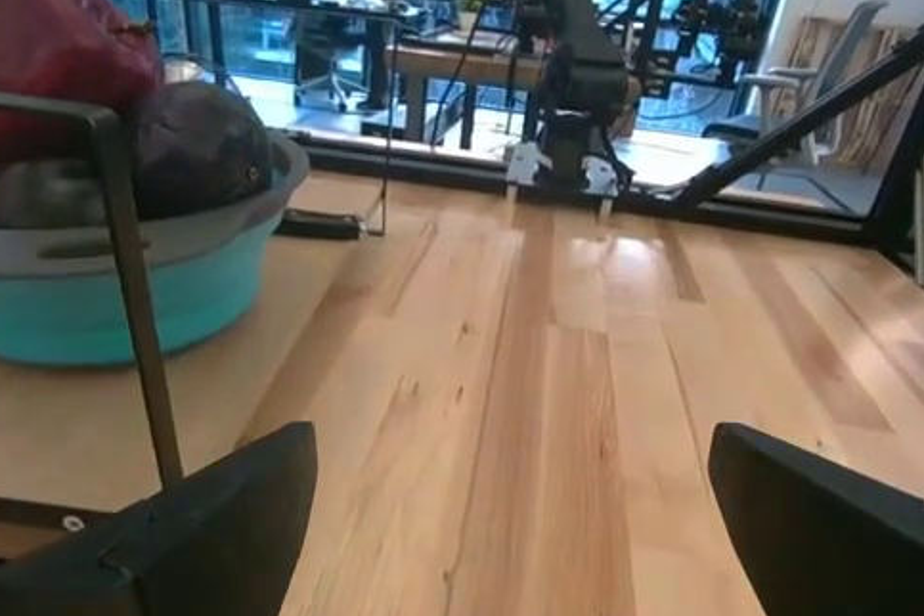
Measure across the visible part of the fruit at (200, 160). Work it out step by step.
True span ≈ 5.2 cm
Opposite edges: (192, 83), (206, 208)
Span in pixels = √((206 - 192)² + (208 - 83)²) = 126 px
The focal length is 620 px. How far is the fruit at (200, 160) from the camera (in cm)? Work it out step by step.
Depth = focal length × true span / span in pixels = 620 × 5.2 / 126 = 25.6 cm
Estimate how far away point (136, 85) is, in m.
0.24
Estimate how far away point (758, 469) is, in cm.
9.2
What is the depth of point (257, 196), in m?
0.26
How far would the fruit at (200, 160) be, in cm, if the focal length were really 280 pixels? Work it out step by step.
Depth = focal length × true span / span in pixels = 280 × 5.2 / 126 = 11.6 cm
